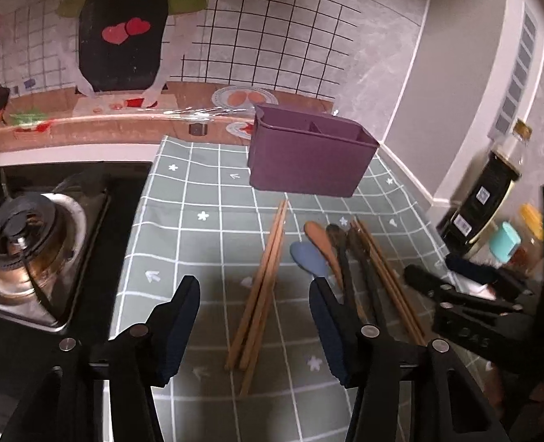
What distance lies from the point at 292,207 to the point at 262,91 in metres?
0.21

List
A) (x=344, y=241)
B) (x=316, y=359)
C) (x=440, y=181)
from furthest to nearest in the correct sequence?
(x=440, y=181) → (x=344, y=241) → (x=316, y=359)

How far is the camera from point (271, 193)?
380mm

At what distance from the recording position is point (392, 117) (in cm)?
47.7

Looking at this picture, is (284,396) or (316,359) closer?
(284,396)

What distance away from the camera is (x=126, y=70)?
319 mm

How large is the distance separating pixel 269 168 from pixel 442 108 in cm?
33.2

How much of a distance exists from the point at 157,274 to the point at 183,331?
6.53 inches

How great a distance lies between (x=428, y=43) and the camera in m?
0.33

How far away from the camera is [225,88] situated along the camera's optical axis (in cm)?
38.6

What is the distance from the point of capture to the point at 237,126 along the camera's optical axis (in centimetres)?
43.0

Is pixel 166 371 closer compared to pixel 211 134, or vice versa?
pixel 166 371

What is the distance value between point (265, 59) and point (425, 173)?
34.7 centimetres

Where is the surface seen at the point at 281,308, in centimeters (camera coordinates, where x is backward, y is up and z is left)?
(-24.3, -8.8, -1.0)

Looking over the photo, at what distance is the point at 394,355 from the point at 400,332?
0.736 feet

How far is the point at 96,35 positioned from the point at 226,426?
1.781ft

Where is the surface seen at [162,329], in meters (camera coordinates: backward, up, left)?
(-0.075, -0.037, 0.037)

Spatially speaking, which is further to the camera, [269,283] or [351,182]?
[351,182]

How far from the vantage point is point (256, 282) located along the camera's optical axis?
0.838ft

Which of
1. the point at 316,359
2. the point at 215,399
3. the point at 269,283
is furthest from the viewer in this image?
the point at 269,283

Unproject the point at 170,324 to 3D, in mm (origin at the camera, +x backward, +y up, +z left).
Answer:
(-78, -36, 35)

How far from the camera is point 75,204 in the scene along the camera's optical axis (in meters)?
0.26

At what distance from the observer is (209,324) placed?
8.41 inches
